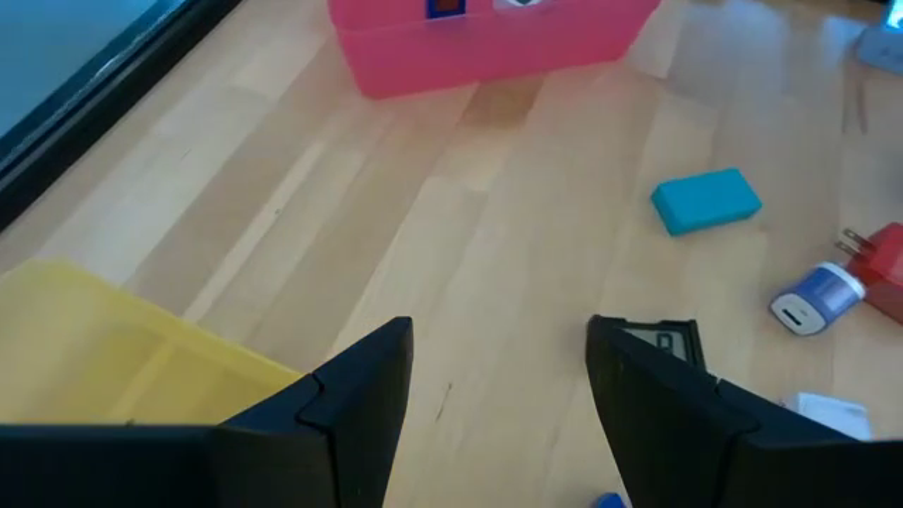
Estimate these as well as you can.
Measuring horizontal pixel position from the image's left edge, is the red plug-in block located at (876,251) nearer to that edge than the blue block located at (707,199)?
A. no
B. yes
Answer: A.
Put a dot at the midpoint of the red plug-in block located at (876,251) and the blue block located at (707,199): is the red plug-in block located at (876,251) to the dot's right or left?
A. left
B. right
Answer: B.
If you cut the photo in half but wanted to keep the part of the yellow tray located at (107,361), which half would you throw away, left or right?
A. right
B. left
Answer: A.
